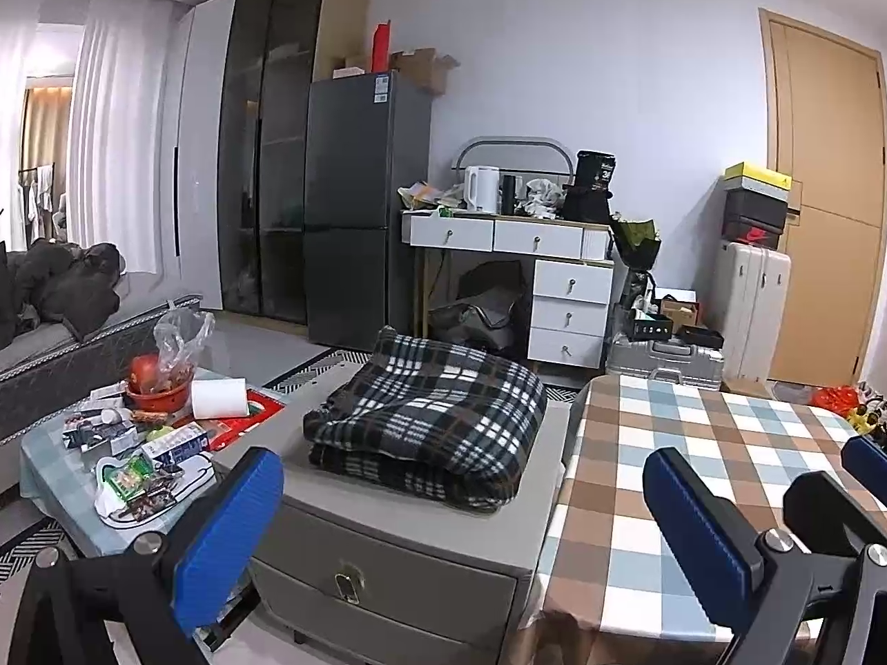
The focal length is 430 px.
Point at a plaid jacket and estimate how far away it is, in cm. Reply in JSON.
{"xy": [444, 422], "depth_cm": 24.8}
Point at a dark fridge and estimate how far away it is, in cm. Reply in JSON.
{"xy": [366, 123], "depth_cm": 163.7}
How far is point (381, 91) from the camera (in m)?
1.58
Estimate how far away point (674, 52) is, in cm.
156.2
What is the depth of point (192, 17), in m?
1.77
